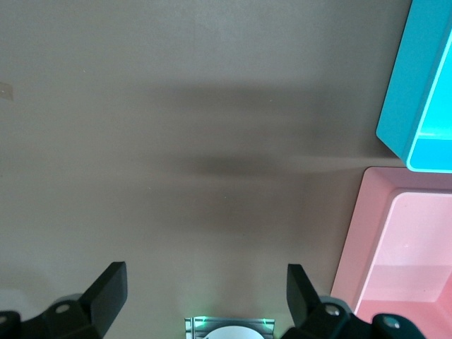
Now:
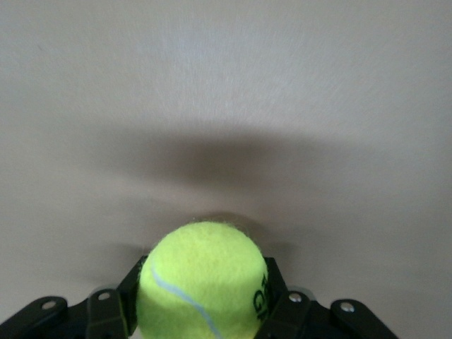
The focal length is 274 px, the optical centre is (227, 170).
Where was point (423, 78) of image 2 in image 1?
out of view
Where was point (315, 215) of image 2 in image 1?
[273, 41]
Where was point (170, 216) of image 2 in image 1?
[206, 54]
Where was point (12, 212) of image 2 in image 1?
[132, 66]
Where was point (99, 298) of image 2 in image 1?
on the gripper
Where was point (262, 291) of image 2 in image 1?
moved
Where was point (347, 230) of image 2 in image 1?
[289, 47]
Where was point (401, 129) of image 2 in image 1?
out of view
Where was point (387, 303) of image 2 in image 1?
[313, 82]
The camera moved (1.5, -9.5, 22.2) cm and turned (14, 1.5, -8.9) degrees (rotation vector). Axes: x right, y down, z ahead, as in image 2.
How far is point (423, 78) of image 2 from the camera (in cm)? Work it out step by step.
Match in image 1: out of view, so can't triangulate
Estimated depth ≈ 15.1 cm
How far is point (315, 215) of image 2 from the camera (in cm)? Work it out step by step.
Match in image 1: (273, 41)
Lens distortion: small
Without the rotation = (273, 41) rotated by (-14, -1.5, 8.9) degrees = (275, 123)
Shift in y = 123 − 215 = -92 px
Pixels from centre = 123 − 170 = -47 px
Depth = (focal length × move down − pixels from centre × move ahead) ÷ shift = (274 × (-9.5) − (-47) × 22.2) ÷ (-92) = (-2603 − (-1043.4)) ÷ (-92) = -1559.6 ÷ (-92) = 17.0 cm
